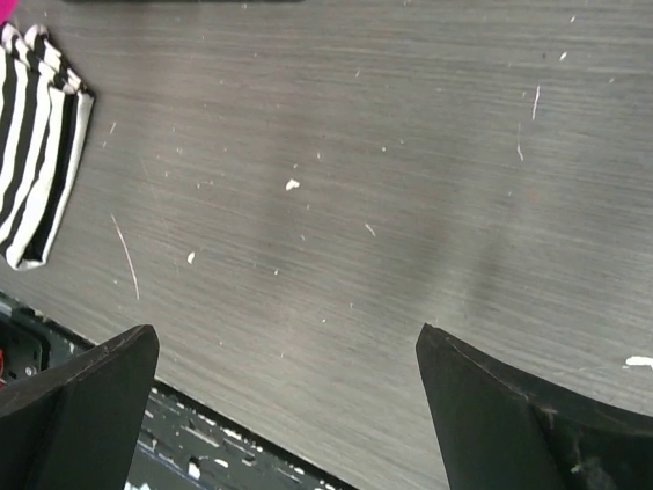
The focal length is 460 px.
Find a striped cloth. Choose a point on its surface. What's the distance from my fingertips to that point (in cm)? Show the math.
Where the fingertips would meet: at (285, 335), depth ≈ 14.9 cm
Striped cloth: at (9, 104), depth ≈ 44.2 cm
Forward = object depth - fingertip depth = 44.2 - 14.9 = 29.3 cm
Right of the fingertips ≈ -27.5 cm
Down from the fingertips ≈ -19.1 cm
Total distance = √(forward² + right² + down²) = √(29.3² + (-27.5)² + (-19.1)²) = 44.5 cm
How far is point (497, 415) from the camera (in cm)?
9.3
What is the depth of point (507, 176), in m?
0.252
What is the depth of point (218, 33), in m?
0.330
